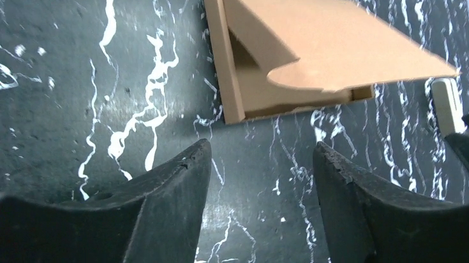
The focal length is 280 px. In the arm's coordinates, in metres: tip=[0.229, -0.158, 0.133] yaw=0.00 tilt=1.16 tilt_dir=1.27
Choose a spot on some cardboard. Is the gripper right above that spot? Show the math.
Cardboard: pixel (305, 51)
Spot straight below the gripper: (188, 153)
Offset right in the image: about 0.039 m
Offset up in the image: about 0.066 m
Image right, in the arm's axes = (cos(yaw), sin(yaw)) = (cos(0.00), sin(0.00)) = (1.000, 0.000)
Image up, in the arm's axes = (-sin(yaw), cos(yaw)) = (0.000, 1.000)
Move = offset right * image right + offset up * image up = 0.039 * (1.000, 0.000) + 0.066 * (0.000, 1.000) = (0.039, 0.066) m
Goal = tip + move = (0.229, -0.158) + (0.039, 0.066) = (0.268, -0.092) m
Length of the move = sqrt(0.039^2 + 0.066^2) = 0.077 m
Lined up (within 0.02 m)? 0.077 >= 0.02, so no
